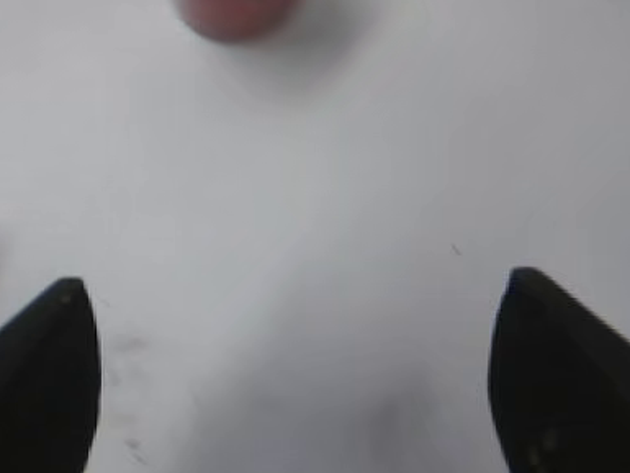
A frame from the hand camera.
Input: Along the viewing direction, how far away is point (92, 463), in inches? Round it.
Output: 12
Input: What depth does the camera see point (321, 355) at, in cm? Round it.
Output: 32
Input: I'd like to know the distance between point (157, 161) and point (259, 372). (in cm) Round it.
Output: 9
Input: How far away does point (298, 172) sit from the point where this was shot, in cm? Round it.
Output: 31
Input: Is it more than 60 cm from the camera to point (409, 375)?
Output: No.
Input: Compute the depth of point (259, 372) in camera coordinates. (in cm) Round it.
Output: 31
